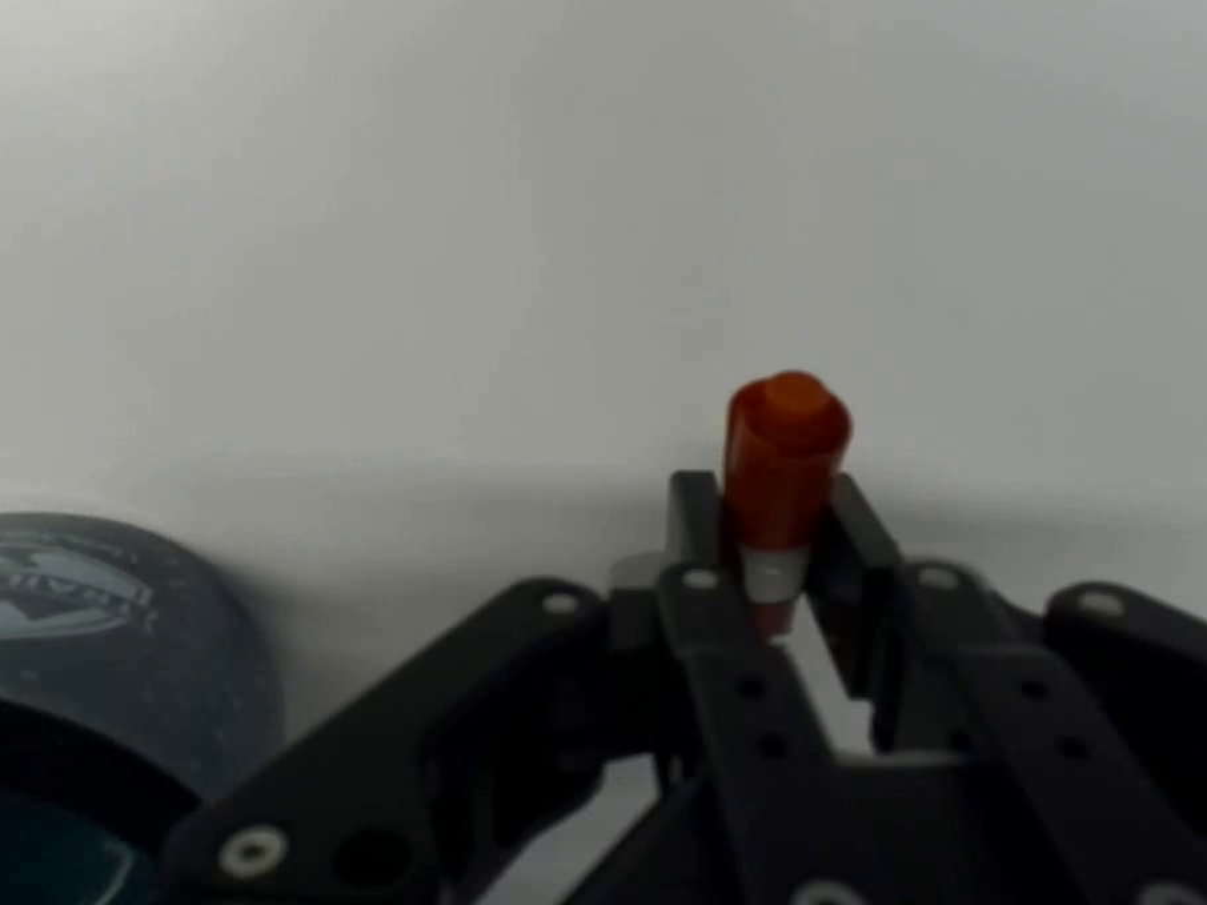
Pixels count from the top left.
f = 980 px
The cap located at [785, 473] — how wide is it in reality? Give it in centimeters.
1.7 centimeters
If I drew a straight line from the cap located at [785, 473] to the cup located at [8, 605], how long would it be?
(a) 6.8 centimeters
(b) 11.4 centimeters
b
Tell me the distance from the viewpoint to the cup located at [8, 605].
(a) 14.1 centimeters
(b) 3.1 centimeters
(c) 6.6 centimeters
a
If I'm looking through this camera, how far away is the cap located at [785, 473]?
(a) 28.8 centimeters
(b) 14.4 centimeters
b
